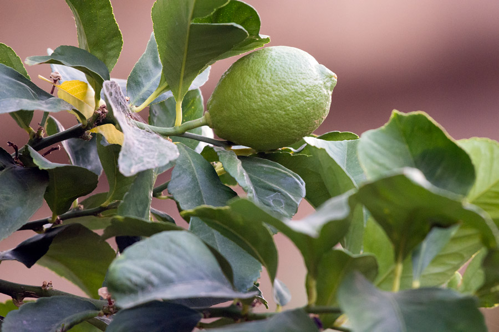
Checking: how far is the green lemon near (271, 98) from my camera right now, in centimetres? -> 40.4
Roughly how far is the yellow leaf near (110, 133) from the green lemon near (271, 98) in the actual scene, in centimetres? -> 11.8
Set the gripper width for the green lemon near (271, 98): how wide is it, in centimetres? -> 6.0
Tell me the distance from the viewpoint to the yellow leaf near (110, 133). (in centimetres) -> 45.0
